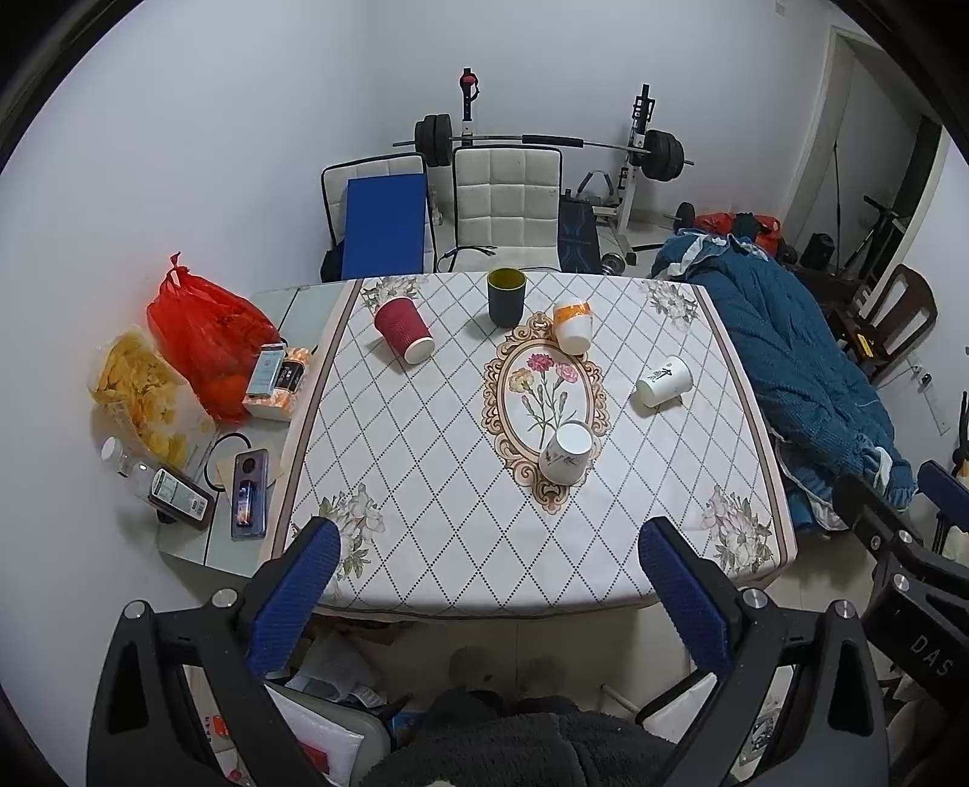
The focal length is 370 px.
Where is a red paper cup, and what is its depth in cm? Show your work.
Position in the image: (398, 321)
Opposite edges: (387, 341), (423, 321)
Span in pixels = √((423 - 387)² + (341 - 321)²) = 41 px
Real span ≈ 7.6 cm
Depth = focal length × real span / span in pixels = 370 × 7.6 / 41 = 68.6 cm
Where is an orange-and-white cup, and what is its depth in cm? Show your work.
Position in the image: (570, 312)
Opposite edges: (553, 326), (591, 326)
Span in pixels = 591 - 553 = 38 px
Real span ≈ 7.0 cm
Depth = focal length × real span / span in pixels = 370 × 7.0 / 38 = 68.2 cm
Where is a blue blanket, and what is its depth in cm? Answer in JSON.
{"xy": [799, 373], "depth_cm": 104.2}
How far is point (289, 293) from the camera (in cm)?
82.2
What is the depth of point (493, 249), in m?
1.385
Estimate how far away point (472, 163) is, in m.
1.131
